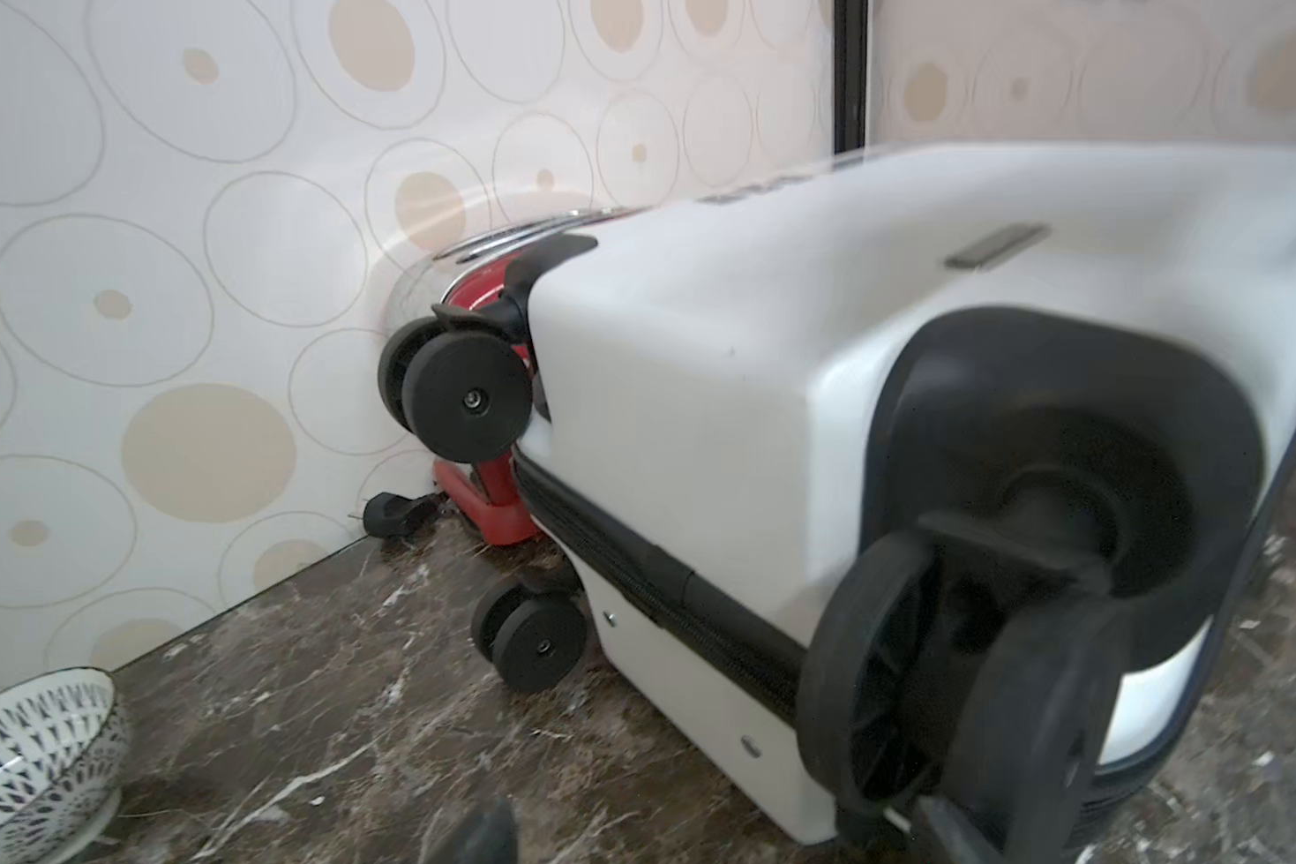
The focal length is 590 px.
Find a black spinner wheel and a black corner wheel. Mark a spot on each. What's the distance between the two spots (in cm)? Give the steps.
Black spinner wheel: pixel (858, 753), depth: about 12.0 cm
Black corner wheel: pixel (465, 381), depth: about 26.5 cm
Gap across the image: about 17.0 cm
Depth gap = 26.5 - 12.0 = 14.5 cm
Distance = sqrt(gap across the image^2 + depth gap^2) = sqrt(17.0^2 + 14.5^2) = 22.3 cm
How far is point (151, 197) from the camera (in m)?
0.392
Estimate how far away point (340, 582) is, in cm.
47.1
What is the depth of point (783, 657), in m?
0.192
